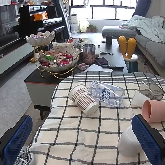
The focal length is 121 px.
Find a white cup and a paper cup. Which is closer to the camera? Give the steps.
White cup: at (128, 144), depth ≈ 23.0 cm
Paper cup: at (83, 99), depth ≈ 37.0 cm
Comparison: 23.0 < 37.0
Closer: white cup
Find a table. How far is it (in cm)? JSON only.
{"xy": [83, 144], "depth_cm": 29.2}
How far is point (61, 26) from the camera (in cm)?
294.3
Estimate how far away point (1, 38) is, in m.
1.62
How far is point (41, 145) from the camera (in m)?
0.28
